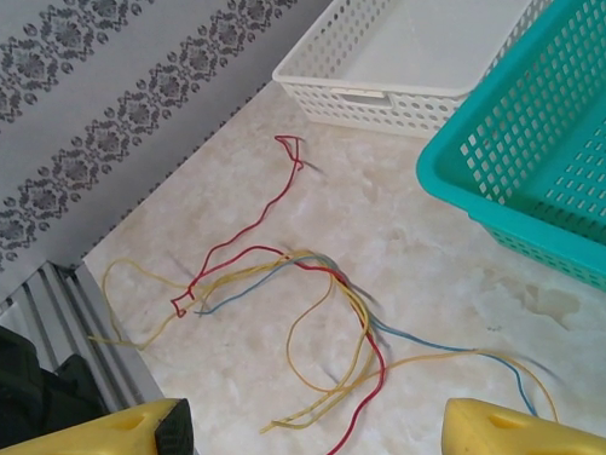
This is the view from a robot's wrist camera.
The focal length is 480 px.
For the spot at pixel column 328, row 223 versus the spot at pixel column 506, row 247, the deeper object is the spot at pixel column 328, row 223.
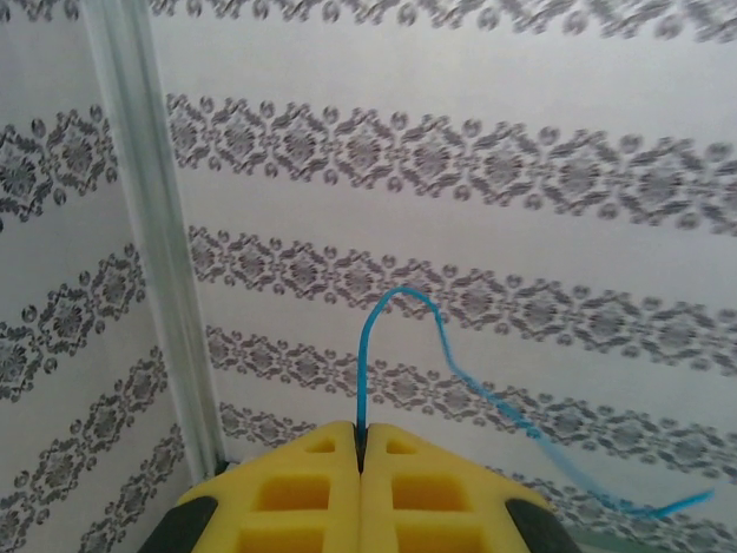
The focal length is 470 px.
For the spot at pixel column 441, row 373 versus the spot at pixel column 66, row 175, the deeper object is the spot at pixel column 441, row 373.
